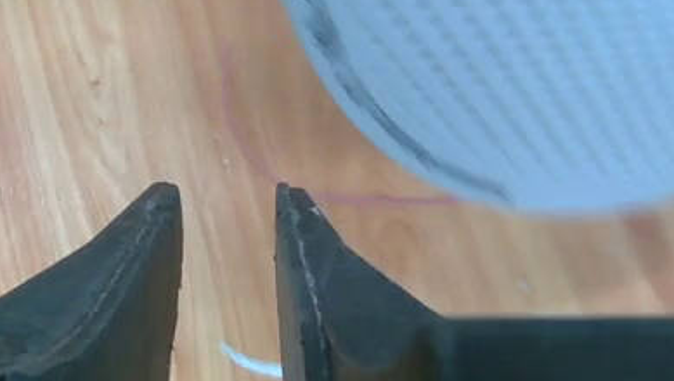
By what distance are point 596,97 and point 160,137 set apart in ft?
0.54

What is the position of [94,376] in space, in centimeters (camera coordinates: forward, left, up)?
(7.7, 2.5, -1.9)

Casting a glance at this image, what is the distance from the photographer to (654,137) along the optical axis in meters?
0.16

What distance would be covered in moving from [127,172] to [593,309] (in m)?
0.18

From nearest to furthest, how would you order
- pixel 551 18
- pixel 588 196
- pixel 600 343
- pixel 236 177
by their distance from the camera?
pixel 600 343 → pixel 551 18 → pixel 588 196 → pixel 236 177

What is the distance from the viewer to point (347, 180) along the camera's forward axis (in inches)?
11.02

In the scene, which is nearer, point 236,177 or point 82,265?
point 82,265

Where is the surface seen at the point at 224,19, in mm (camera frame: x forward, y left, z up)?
(281, 44, 66)

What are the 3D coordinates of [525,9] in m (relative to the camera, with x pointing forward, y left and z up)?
(0.126, -0.031, 0.030)

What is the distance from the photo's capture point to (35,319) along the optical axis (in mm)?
80

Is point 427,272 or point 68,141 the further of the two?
point 427,272

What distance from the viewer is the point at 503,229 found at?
11.43 inches

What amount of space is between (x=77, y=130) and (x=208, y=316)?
3.19 inches

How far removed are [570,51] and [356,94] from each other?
0.04 meters

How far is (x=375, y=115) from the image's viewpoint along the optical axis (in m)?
0.13

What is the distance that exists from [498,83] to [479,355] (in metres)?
0.11

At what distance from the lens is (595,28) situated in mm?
135

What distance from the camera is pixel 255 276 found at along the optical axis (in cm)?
26.5

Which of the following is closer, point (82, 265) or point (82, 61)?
point (82, 265)

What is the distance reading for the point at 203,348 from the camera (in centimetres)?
25.7

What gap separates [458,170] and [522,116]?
0.02 meters

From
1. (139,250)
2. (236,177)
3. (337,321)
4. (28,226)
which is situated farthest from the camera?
(236,177)

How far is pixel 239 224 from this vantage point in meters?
0.27
